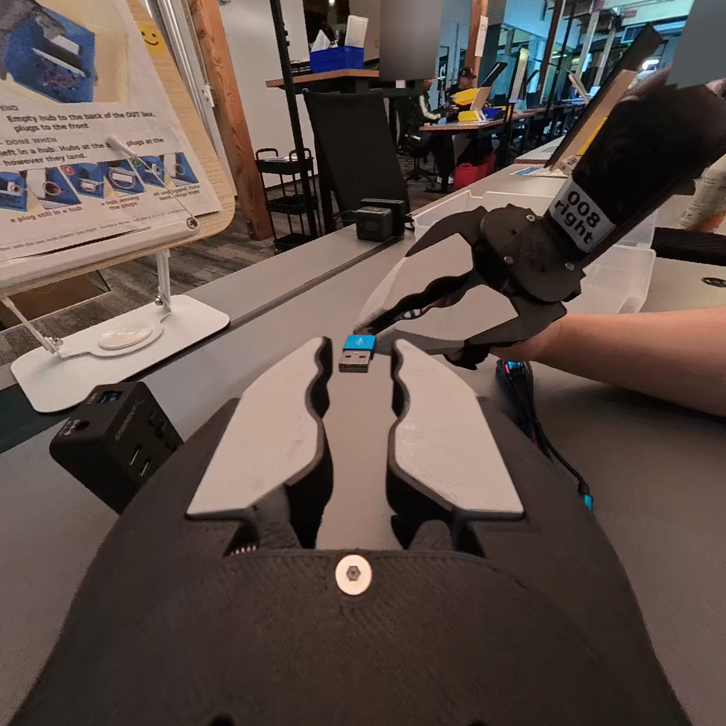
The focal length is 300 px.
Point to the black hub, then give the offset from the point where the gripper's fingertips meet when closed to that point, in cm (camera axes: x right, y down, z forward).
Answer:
[114, 440], offset (-12.8, 4.9, 1.3)

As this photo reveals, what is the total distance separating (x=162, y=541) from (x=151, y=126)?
16.43 inches

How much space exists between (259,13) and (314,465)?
608.2cm

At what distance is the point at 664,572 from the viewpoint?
0.18 metres

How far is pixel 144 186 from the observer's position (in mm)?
310

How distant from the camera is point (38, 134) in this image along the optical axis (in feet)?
0.85

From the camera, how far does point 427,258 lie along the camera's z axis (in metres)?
0.18

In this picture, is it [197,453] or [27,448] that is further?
[27,448]

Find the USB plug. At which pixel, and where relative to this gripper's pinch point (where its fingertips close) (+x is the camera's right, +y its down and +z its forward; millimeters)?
(356,352), offset (-2, 5, -10)

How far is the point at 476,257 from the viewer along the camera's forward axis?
0.637ft

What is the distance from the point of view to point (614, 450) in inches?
9.82

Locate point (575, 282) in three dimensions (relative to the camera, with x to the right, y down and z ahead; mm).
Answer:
(131, -50, 188)

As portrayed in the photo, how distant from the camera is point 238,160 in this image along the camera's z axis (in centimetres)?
256.3

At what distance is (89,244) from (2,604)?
0.886 ft

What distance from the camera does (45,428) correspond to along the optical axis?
297mm

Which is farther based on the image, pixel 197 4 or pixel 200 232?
pixel 197 4

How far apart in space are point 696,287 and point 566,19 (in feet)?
23.33

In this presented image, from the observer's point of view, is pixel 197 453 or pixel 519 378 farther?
pixel 519 378

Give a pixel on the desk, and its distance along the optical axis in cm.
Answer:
(243, 283), 54.2 cm

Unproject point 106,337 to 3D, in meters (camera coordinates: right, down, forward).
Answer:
(-0.333, -0.033, 0.396)
